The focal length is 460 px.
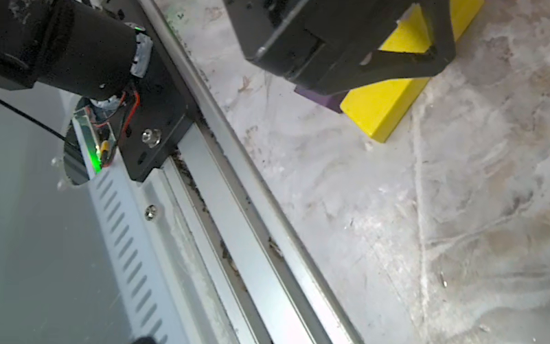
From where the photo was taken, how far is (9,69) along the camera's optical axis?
1.164ft

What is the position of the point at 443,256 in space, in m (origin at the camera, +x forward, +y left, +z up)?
(0.208, -0.078, -0.036)

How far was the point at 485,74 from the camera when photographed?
20.7 cm

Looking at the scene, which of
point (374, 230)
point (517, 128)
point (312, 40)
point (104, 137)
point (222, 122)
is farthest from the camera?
point (104, 137)

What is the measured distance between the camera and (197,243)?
0.322 m

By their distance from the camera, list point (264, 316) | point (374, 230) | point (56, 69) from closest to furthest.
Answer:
1. point (374, 230)
2. point (264, 316)
3. point (56, 69)

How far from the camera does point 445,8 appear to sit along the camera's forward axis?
0.166 m

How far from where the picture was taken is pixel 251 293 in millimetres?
283

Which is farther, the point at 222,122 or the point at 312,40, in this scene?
the point at 222,122

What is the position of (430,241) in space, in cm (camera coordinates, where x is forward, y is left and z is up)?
(21.3, -7.4, -3.0)

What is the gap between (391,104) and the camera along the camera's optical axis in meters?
0.226

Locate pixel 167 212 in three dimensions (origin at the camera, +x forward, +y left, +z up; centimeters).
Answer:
(34.6, 6.8, -2.3)

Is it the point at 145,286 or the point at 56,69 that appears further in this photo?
the point at 56,69

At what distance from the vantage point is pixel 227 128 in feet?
1.079

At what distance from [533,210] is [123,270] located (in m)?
0.279

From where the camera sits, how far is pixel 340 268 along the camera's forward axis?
9.67 inches

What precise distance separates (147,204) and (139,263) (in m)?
0.036

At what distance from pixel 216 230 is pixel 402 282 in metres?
0.140

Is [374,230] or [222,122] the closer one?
[374,230]

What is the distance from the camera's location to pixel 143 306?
34.2 cm

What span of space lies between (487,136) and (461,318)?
0.250 feet

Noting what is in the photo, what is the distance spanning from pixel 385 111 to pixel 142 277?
20.6 cm

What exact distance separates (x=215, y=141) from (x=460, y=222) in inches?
7.48
